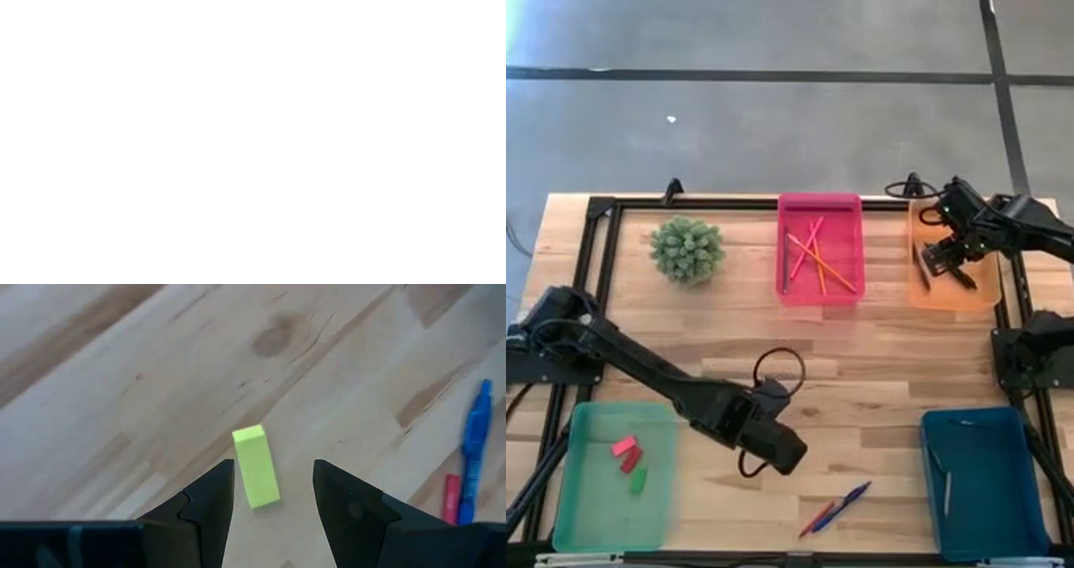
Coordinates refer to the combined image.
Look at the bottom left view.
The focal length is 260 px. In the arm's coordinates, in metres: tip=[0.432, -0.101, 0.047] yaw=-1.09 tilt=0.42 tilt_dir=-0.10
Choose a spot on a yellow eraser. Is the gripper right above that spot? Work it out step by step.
Yellow eraser: pixel (254, 465)
Going straight down, the gripper lands at: (251, 458)
Gap right in the image ≈ 0.002 m
Gap up in the image ≈ -0.005 m
Image right, in the arm's axes = (cos(yaw), sin(yaw)) = (cos(-1.09), sin(-1.09)) = (0.462, -0.887)
Image up, in the arm's axes = (-sin(yaw), cos(yaw)) = (0.887, 0.462)
Move = gap right · image right + gap up · image up = 0.002 · (0.462, -0.887) + (-0.005) · (0.887, 0.462) = (-0.004, -0.004) m
Goal = tip + move = (0.432, -0.101) + (-0.004, -0.004) = (0.428, -0.105) m
Distance to move = √((-0.004)² + (-0.004)²) = 0.006 m
Lined up (within 0.02 m)? 0.006 < 0.02, so yes
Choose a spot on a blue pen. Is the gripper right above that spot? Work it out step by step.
Blue pen: pixel (474, 453)
Going straight down, the gripper lands at: (251, 458)
Gap right in the image ≈ 0.180 m
Gap up in the image ≈ 0.000 m
Image right, in the arm's axes = (cos(yaw), sin(yaw)) = (cos(-1.09), sin(-1.09)) = (0.462, -0.887)
Image up, in the arm's axes = (-sin(yaw), cos(yaw)) = (0.887, 0.462)
Move = gap right · image right + gap up · image up = 0.180 · (0.462, -0.887) + 0.000 · (0.887, 0.462) = (0.083, -0.160) m
Goal = tip + move = (0.432, -0.101) + (0.083, -0.160) = (0.515, -0.261) m
Distance to move = √(0.083² + (-0.160)²) = 0.180 m
Lined up (within 0.02 m)? 0.180 ≥ 0.02, so no
